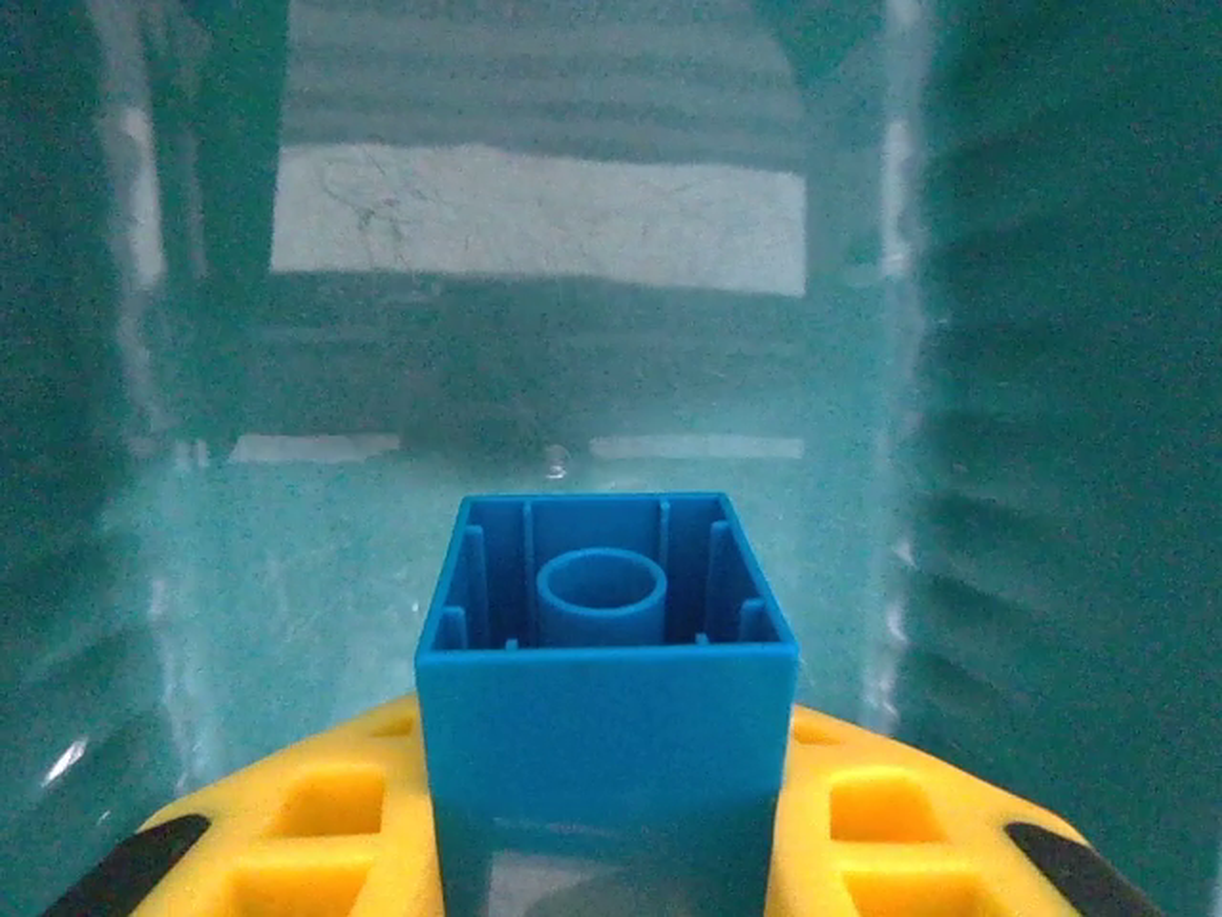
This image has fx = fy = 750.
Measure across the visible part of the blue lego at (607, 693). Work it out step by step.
Real size ≈ 3.9 cm
Endpoints: (607, 495), (607, 874)
Size in pixels = 874 − 495 = 379 px
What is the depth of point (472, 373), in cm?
13.0
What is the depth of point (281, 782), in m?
0.067
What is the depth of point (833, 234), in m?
0.135
